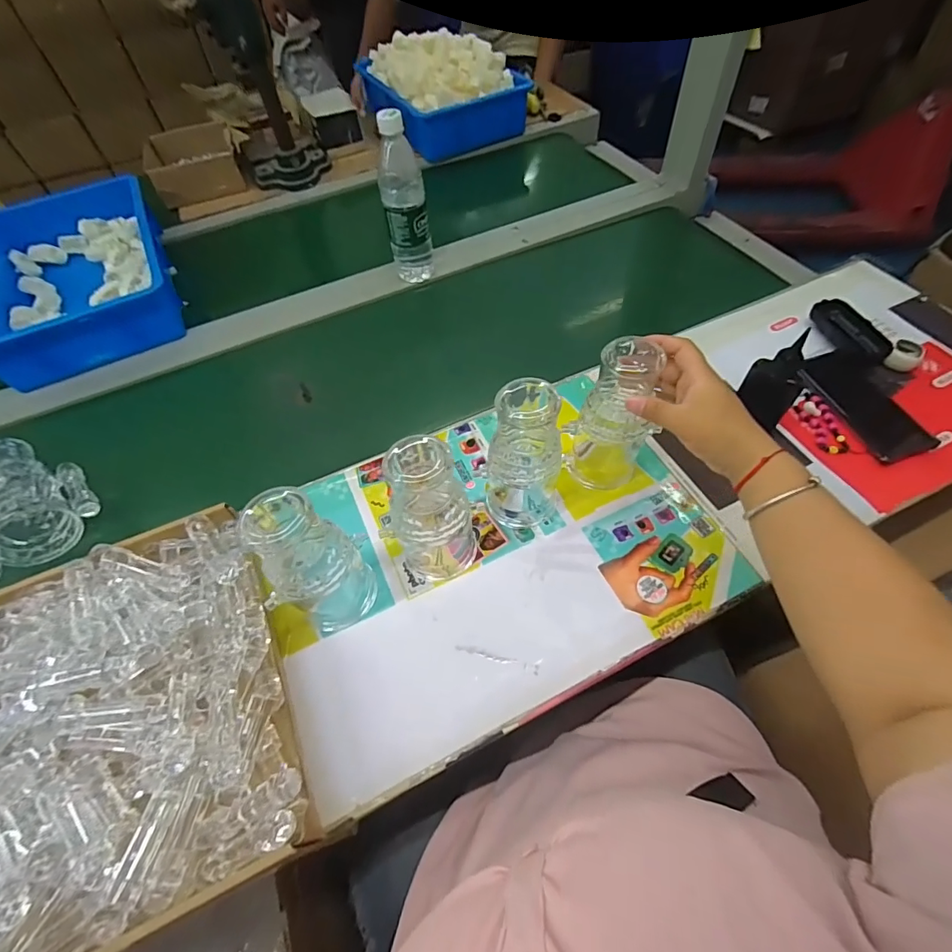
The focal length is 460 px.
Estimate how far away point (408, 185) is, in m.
0.658
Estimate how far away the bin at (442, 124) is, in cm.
107.5
